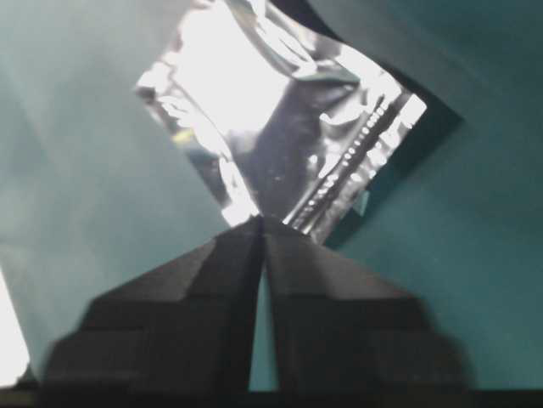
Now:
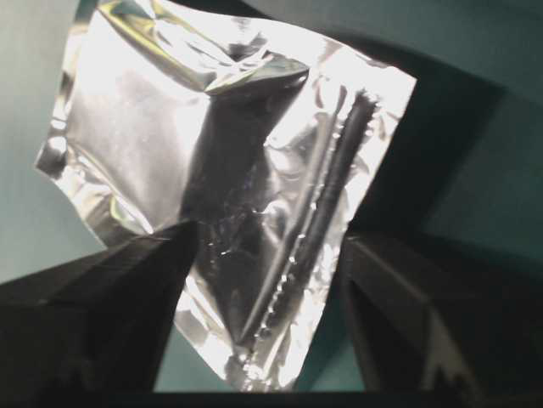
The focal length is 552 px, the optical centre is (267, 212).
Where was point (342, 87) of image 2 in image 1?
[380, 97]
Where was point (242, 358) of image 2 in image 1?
hidden
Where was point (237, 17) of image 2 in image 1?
[323, 36]
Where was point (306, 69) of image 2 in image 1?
[359, 80]
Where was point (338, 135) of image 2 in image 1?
[371, 125]
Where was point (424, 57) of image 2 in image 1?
[427, 91]
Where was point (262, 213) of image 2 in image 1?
[310, 158]
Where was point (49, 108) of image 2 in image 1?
[157, 53]
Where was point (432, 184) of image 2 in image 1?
[414, 159]
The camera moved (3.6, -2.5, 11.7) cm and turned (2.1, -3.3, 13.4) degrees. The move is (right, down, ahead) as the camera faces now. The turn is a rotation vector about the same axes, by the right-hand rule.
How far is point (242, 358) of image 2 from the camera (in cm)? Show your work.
Match in image 1: hidden, so can't triangulate
Depth by eye ≈ 18.8 cm
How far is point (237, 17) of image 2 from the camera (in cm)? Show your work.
Match in image 1: (323, 36)
Lens distortion: small
Corrected for the turn = (323, 36) rotated by (-2.1, 3.3, -13.4) degrees = (314, 45)
Parallax in x = 314 − 237 = 77 px
Pixels from centre = 314 − 267 = 47 px
Depth = (focal length × move right − pixels from centre × move ahead) ÷ parallax = (552 × 3.6 − 47 × 11.7) ÷ 77 = (1987.2 − 549.9) ÷ 77 = 1437.3 ÷ 77 = 18.7 cm
